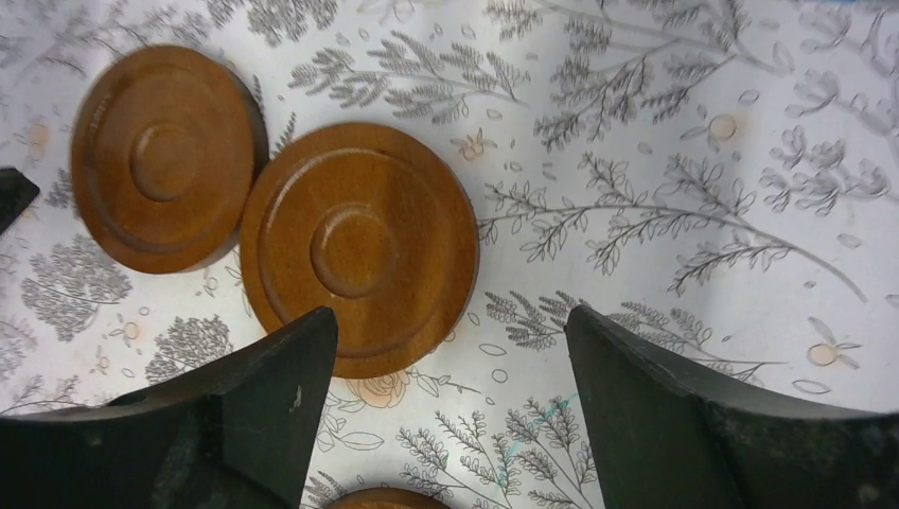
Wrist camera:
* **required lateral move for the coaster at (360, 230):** Left
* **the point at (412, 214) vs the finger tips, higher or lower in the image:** Higher
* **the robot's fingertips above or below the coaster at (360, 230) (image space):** Below
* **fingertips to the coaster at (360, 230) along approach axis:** 5.6 cm
